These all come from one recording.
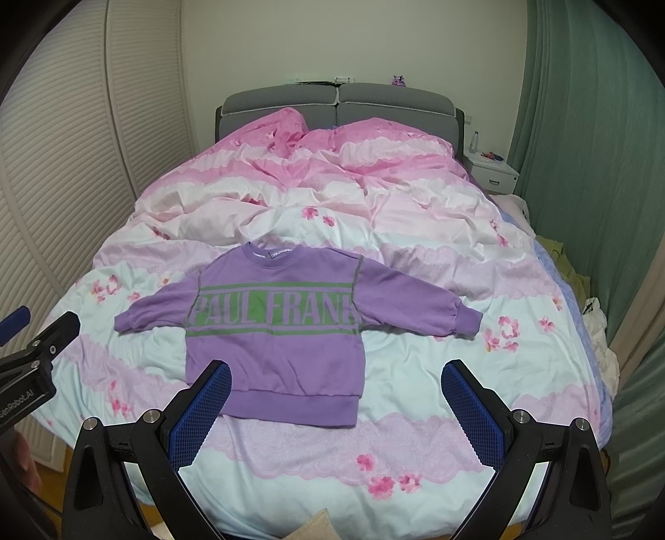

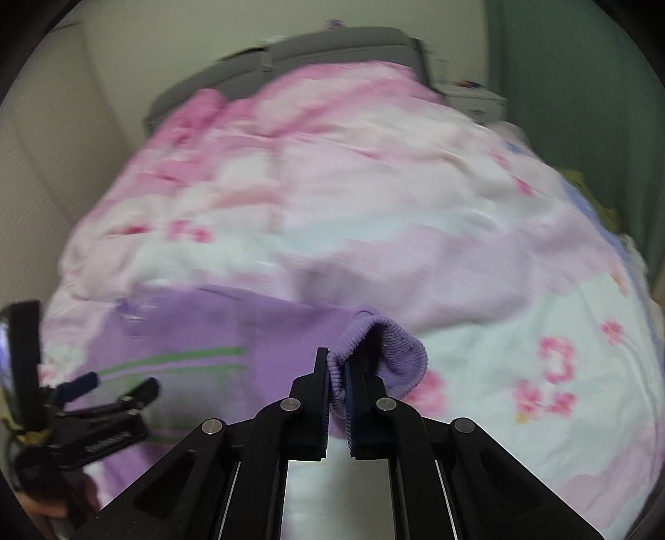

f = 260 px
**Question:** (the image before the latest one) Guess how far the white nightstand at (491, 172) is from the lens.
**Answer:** roughly 1.633 m

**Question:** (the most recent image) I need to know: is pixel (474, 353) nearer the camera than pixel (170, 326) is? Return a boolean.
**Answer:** true

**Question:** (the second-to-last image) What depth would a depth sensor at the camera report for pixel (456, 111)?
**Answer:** roughly 1.438 m

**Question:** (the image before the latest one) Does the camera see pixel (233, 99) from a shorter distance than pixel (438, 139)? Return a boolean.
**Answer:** false

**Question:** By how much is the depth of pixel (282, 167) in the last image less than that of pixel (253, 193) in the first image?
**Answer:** 0.282 m

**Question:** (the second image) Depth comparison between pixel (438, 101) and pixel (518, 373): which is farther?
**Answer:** pixel (438, 101)

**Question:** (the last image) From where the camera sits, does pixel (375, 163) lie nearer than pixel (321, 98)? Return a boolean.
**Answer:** true

